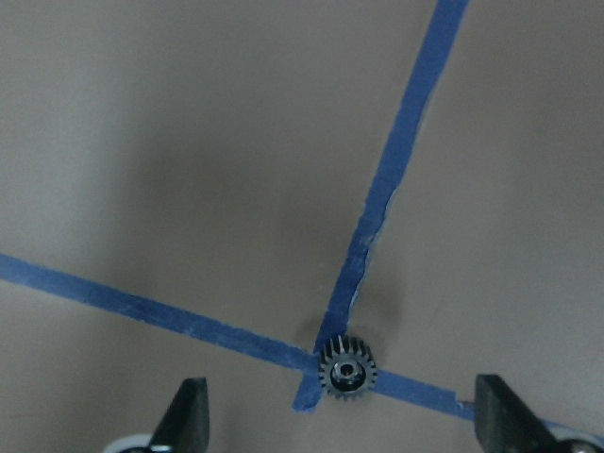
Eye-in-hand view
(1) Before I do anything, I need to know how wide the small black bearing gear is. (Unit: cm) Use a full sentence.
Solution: From the image, the width of the small black bearing gear is estimated at 2.1 centimetres.
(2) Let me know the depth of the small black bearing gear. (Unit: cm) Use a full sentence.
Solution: From the lens, the small black bearing gear is about 16.6 centimetres away.
